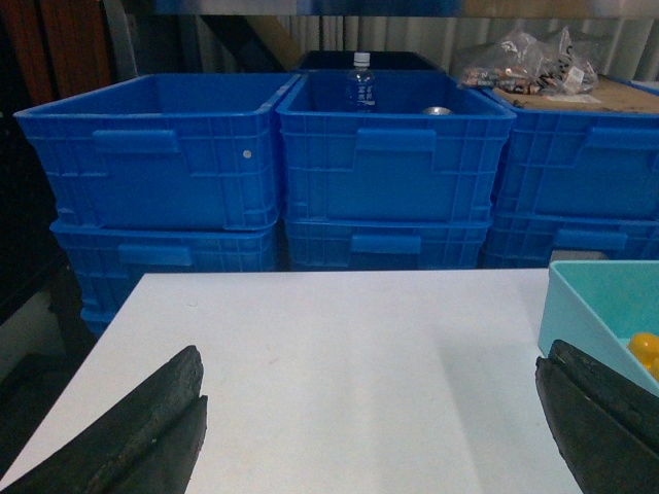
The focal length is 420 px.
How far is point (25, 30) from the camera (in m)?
0.75
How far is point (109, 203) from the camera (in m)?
0.56
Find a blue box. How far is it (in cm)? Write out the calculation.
Location: (172, 151)
Edge pixels: (37, 151), (280, 151)
Size in the image = 280 - 37 = 243 px
True size ~ 31.2 cm
Depth = focal length * true size / size in the image = 420 * 31.2 / 243 = 53.9 cm
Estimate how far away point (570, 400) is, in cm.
8.7
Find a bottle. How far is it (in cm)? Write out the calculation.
Location: (360, 90)
Edge pixels: (347, 83), (374, 81)
Size in the image = sqrt((374 - 347)**2 + (83 - 81)**2) = 27 px
True size ~ 5.4 cm
Depth = focal length * true size / size in the image = 420 * 5.4 / 27 = 84.0 cm
